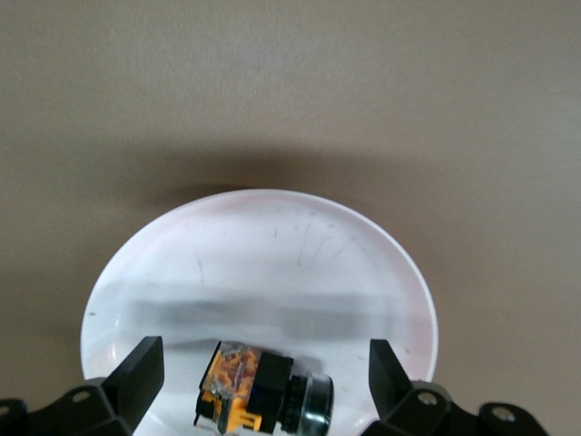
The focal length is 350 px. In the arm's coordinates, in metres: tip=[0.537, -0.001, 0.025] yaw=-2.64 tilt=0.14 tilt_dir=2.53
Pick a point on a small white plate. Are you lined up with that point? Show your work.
Small white plate: at (285, 272)
Going straight down, the gripper lands at: (268, 312)
Error right in the image ≈ 0.010 m
Error up in the image ≈ 0.024 m
Image right, in the arm's axes = (cos(yaw), sin(yaw)) = (cos(-2.64), sin(-2.64)) = (-0.877, -0.481)
Image up, in the arm's axes = (-sin(yaw), cos(yaw)) = (0.481, -0.877)
Move = error right * image right + error up * image up = 0.010 * (-0.877, -0.481) + 0.024 * (0.481, -0.877) = (0.003, -0.026) m
Goal = tip + move = (0.537, -0.001) + (0.003, -0.026) = (0.540, -0.027) m
Distance to move = sqrt(0.003^2 + (-0.026)^2) = 0.026 m
Lined up (within 0.02 m)? 0.026 >= 0.02, so no
